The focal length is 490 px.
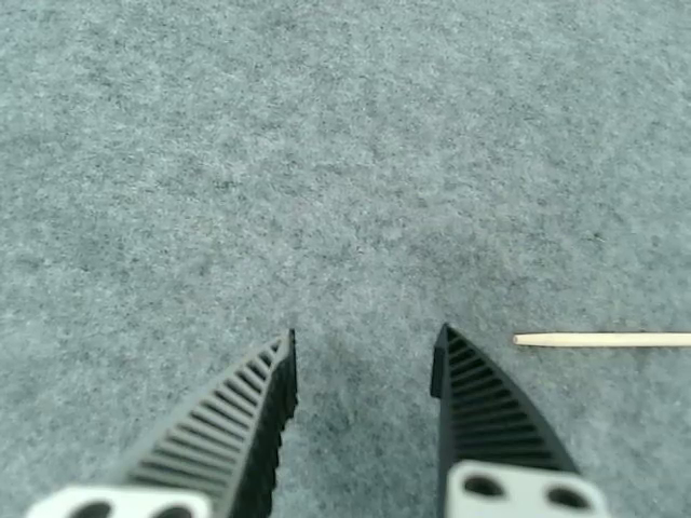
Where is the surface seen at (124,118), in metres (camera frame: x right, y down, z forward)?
(-0.084, -0.055, 0.187)

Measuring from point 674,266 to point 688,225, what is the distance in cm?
2.3

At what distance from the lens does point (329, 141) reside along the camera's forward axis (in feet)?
0.64

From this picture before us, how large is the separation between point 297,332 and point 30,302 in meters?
0.09

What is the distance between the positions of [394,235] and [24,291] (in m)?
0.13

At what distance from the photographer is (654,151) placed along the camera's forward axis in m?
0.21

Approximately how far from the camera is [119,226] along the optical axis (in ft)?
0.56

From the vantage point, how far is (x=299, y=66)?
206mm

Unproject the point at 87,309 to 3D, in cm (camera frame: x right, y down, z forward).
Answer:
(-8.4, 1.6, 16.1)

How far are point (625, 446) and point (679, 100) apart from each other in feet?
0.53

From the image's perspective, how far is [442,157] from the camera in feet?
0.65

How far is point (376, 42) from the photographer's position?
21.6 centimetres

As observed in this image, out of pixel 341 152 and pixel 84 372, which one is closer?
pixel 84 372

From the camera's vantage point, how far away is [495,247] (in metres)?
0.19

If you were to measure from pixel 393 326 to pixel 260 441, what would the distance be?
8.4 centimetres

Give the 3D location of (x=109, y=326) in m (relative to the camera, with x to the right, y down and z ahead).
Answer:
(-0.076, 0.021, 0.160)

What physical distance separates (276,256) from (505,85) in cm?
12.9

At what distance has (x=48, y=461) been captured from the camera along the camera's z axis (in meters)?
0.14

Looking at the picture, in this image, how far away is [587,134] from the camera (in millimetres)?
213
